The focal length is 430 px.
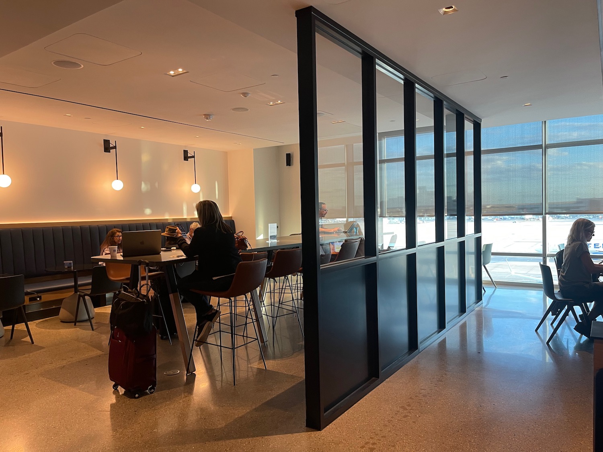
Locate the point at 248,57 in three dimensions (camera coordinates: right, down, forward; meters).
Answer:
(-0.49, -1.54, 3.97)

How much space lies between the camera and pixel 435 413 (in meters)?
2.94

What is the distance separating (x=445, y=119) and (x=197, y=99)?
302cm

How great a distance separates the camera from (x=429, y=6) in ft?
9.03

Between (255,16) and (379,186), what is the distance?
1619mm

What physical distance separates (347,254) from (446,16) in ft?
5.81

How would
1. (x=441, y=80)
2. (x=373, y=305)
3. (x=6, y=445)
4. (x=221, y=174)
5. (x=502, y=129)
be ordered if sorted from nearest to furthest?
(x=6, y=445) < (x=373, y=305) < (x=441, y=80) < (x=502, y=129) < (x=221, y=174)

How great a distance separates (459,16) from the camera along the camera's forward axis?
9.54ft

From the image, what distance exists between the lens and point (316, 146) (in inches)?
109

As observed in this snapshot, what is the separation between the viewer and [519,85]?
4.64 m

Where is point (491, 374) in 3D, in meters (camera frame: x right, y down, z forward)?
(1.59, 1.24, 3.63)

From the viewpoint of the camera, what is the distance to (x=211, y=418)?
9.53 feet

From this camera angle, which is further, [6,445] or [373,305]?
[373,305]

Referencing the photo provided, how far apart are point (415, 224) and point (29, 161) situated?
19.6 ft

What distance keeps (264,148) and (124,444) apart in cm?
819

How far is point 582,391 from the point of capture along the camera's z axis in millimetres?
3250

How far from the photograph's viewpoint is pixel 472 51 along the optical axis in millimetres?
3576

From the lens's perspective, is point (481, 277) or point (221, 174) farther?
point (221, 174)

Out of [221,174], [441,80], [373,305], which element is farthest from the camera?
[221,174]

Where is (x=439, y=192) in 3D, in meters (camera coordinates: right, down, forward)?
(1.53, -0.37, 4.80)

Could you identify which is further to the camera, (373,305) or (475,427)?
(373,305)

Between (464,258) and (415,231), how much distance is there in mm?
1911

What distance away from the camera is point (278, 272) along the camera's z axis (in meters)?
4.38
